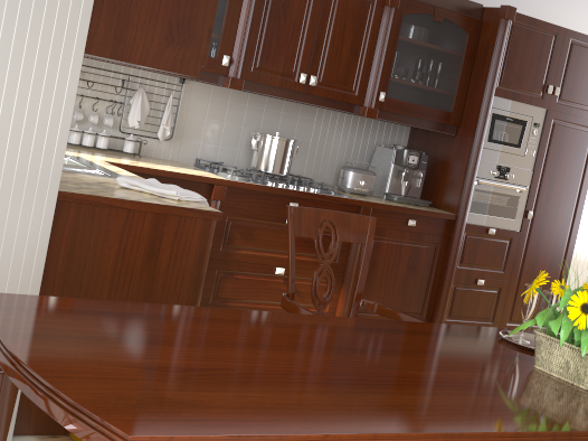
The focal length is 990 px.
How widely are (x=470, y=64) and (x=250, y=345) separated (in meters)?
4.09

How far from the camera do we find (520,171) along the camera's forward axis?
5.92 meters

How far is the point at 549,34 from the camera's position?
19.1 ft

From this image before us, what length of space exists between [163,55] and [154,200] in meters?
0.50

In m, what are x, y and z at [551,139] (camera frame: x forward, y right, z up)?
(5.99, 1.58, 0.50)

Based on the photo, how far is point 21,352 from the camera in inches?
62.7

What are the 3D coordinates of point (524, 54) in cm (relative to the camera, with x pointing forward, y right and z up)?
(575, 136, 98)

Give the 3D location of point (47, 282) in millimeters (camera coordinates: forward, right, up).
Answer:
(3228, -794, -199)

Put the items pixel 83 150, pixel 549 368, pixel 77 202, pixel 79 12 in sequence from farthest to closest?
pixel 83 150
pixel 77 202
pixel 79 12
pixel 549 368

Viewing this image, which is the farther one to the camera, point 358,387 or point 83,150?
point 83,150

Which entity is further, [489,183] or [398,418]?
[489,183]

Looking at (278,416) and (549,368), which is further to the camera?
(549,368)

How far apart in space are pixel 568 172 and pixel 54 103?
396 centimetres

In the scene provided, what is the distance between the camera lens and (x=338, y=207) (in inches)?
208

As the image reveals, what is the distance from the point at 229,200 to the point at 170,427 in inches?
141

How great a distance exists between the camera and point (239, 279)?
5.06 m

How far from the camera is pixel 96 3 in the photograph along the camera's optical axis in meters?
3.14

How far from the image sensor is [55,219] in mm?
3199

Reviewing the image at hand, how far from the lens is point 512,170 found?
589 cm

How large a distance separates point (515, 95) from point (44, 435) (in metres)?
3.55

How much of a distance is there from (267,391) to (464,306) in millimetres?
4385

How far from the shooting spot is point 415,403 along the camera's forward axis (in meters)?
1.75

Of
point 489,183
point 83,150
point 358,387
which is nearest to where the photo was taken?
point 358,387
